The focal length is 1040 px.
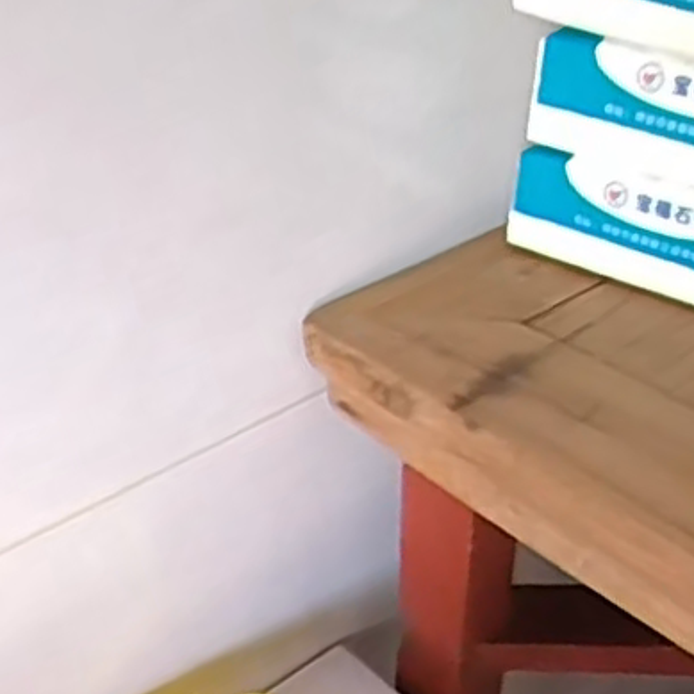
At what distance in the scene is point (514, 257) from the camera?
56.2cm

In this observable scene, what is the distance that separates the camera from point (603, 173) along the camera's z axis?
51.6 cm

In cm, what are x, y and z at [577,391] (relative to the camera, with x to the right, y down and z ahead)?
(10.2, 2.0, 45.8)

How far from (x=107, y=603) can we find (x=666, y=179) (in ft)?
1.36

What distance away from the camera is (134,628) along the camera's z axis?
2.125 ft

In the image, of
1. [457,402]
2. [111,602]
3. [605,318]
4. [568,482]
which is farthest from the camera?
[111,602]

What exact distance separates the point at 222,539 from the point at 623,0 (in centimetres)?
38.2

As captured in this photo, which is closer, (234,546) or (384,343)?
(384,343)

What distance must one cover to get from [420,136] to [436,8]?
6.5 cm

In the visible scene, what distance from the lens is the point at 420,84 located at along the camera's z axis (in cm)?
55.7

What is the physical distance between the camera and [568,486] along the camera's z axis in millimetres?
405

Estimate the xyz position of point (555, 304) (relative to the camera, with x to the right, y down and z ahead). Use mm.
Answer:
(104, -21, 521)

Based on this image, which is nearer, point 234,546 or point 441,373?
point 441,373

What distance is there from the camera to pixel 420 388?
0.46 m

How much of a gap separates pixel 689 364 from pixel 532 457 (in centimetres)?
10.0

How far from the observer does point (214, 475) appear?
0.65m

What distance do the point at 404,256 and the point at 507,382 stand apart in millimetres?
156

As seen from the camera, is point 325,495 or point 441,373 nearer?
point 441,373

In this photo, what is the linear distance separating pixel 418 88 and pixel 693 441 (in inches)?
9.52

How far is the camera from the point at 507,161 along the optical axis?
548mm

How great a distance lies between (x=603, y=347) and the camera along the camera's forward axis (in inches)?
19.17

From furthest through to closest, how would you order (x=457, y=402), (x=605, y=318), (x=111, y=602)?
(x=111, y=602) → (x=605, y=318) → (x=457, y=402)

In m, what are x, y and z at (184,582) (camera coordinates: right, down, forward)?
(-0.104, 0.150, 0.649)
